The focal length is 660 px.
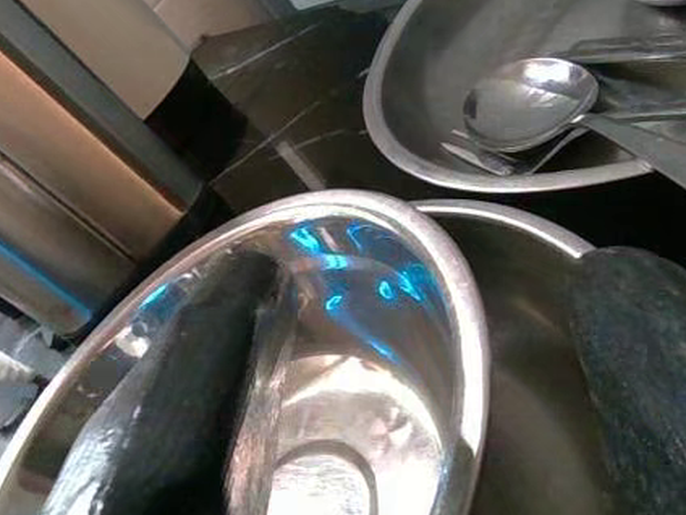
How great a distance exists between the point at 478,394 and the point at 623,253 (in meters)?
0.031

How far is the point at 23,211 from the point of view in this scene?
262 mm

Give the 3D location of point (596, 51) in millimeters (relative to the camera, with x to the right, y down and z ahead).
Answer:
(80, -65, 200)

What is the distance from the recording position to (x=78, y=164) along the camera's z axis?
10.58 inches

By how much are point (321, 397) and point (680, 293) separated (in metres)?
0.112

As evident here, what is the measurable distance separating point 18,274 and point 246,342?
0.235 meters

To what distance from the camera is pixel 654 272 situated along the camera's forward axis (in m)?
0.080

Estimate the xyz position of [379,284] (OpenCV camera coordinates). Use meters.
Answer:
(0.009, 0.006, 0.153)

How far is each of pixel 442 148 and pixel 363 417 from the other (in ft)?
0.299

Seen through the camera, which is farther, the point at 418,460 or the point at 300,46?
the point at 300,46

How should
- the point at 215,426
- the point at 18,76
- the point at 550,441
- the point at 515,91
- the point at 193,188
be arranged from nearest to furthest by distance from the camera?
the point at 215,426, the point at 550,441, the point at 515,91, the point at 18,76, the point at 193,188

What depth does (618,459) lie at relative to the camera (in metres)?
0.073

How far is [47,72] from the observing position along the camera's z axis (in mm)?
257

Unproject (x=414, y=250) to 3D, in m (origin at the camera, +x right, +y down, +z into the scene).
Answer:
(0.015, -0.002, 0.130)

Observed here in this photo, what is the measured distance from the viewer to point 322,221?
0.158m

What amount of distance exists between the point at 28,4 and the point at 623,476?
1.108ft

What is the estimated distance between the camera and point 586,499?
12.1cm

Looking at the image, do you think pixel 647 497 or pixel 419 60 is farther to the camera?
pixel 419 60

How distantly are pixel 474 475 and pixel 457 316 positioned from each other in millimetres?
30

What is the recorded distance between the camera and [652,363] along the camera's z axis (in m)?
0.068

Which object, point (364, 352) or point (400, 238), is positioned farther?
point (364, 352)

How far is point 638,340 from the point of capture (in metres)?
0.071

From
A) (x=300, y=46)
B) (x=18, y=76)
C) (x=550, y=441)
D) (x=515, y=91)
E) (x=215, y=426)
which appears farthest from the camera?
(x=300, y=46)
